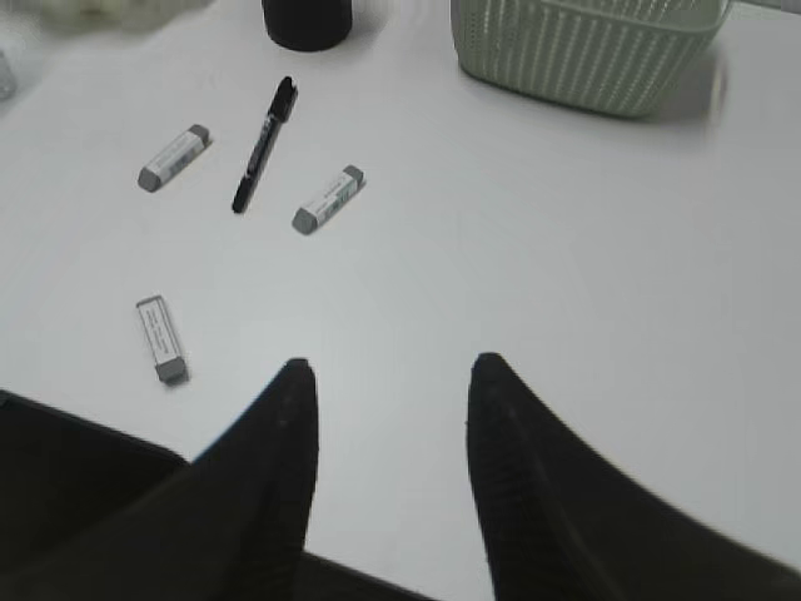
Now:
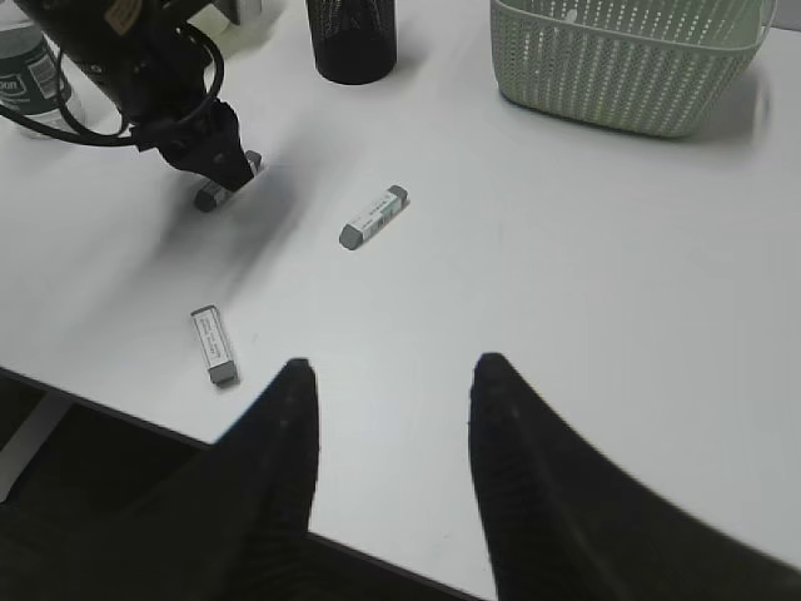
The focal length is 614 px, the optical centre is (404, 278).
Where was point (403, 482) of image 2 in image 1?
[360, 479]
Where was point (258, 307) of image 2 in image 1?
[207, 296]
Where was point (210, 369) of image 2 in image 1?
[158, 366]
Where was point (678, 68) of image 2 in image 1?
[640, 48]
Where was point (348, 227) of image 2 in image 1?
[302, 210]
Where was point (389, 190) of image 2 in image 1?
[345, 171]
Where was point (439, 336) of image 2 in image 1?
[397, 326]
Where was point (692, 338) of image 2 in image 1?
[646, 327]
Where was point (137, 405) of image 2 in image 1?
[78, 402]
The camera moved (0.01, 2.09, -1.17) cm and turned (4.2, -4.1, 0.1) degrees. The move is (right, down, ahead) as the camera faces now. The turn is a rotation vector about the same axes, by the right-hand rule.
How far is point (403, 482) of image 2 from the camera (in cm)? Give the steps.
In image 1: (360, 479)
Lens distortion: small
Corrected for the turn = (360, 479) rotated by (-4.2, 4.1, -0.1) degrees = (404, 530)
Shift in y = 530 − 482 = 48 px
Pixels from centre = 530 − 278 = 252 px
Depth = (focal length × move down − pixels from centre × move ahead) / shift = (614 × 2.09 − 252 × (-1.17)) / 48 = (1283.26 − (-294.84)) / 48 = 1578.1 / 48 = 32.9 cm
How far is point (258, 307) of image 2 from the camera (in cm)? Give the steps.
In image 1: (207, 296)
Lens distortion: small
Corrected for the turn = (207, 296) rotated by (-4.2, 4.1, -0.1) degrees = (254, 341)
Shift in y = 341 − 307 = 34 px
Pixels from centre = 341 − 278 = 63 px
Depth = (focal length × move down − pixels from centre × move ahead) / shift = (614 × 2.09 − 63 × (-1.17)) / 34 = (1283.26 − (-73.71)) / 34 = 1356.97 / 34 = 39.9 cm
